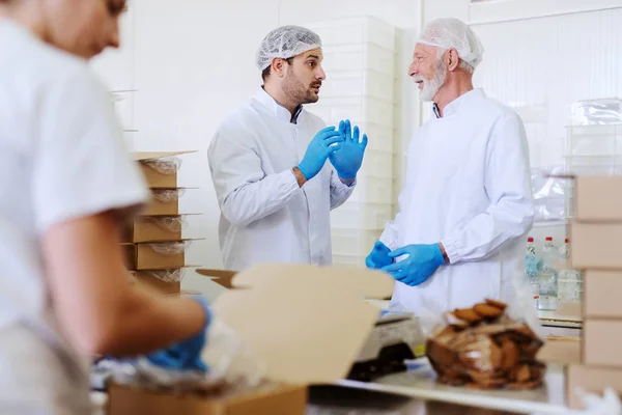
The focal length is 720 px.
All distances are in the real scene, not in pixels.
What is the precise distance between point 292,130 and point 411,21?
145 cm

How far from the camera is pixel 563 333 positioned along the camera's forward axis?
3.01 m

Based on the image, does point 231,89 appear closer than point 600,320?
No

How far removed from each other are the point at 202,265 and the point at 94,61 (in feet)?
4.98

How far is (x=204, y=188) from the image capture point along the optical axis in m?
4.56

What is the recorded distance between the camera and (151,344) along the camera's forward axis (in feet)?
2.47

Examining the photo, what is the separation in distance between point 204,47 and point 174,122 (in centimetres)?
52

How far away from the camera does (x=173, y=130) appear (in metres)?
4.63

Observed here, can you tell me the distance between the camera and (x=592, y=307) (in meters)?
1.05

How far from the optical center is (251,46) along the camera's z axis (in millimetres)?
4406

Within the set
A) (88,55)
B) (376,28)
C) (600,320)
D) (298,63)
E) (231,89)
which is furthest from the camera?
(231,89)

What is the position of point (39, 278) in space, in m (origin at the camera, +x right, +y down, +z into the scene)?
(-0.28, 0.07, 0.74)

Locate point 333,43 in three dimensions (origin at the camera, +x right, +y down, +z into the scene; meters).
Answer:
(0.12, -0.86, 3.78)

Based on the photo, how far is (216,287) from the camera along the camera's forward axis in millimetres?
4324

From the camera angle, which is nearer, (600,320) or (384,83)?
(600,320)

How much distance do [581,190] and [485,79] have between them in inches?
110

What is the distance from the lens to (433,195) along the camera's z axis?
2.46 m

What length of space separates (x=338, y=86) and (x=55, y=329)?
3139mm

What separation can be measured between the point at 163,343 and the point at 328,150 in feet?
6.05

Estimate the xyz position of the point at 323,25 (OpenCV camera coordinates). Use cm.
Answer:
(7, -96, 382)

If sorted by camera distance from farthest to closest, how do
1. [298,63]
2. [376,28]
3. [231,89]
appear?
[231,89] > [376,28] > [298,63]

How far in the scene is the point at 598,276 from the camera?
41.4 inches

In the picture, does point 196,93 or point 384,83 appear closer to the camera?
point 384,83
